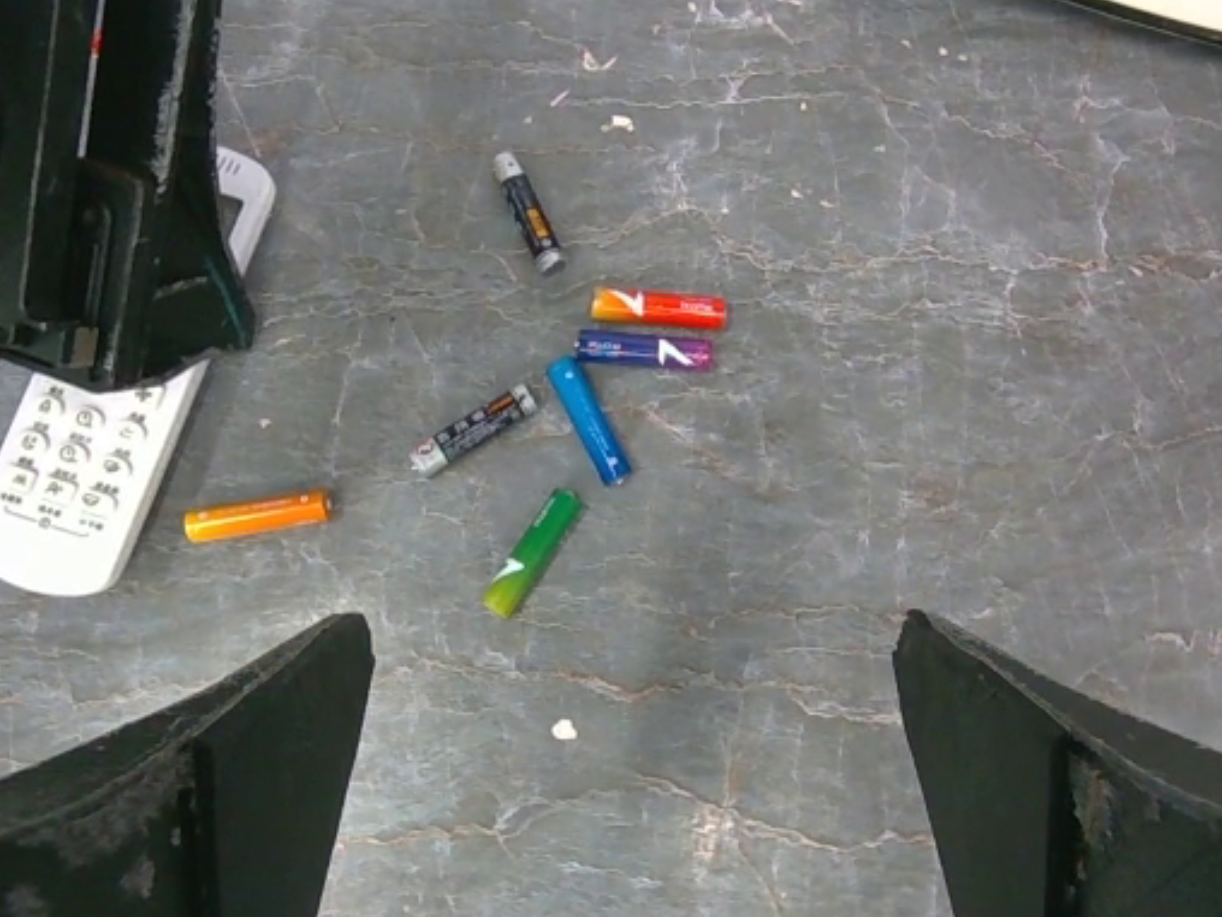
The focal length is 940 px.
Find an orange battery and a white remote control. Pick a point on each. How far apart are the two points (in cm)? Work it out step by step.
Orange battery: pixel (297, 509), depth ~ 28.7 cm
White remote control: pixel (73, 484), depth ~ 27.2 cm
Gap in the image plane ~ 6.1 cm
Depth gap = 28.7 - 27.2 = 1.5 cm
Straight-line distance = sqrt(gap in the image plane**2 + depth gap**2) = sqrt(6.1**2 + 1.5**2) = 6.3 cm
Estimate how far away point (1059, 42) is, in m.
0.33
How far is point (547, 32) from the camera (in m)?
0.33
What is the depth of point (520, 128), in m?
0.32
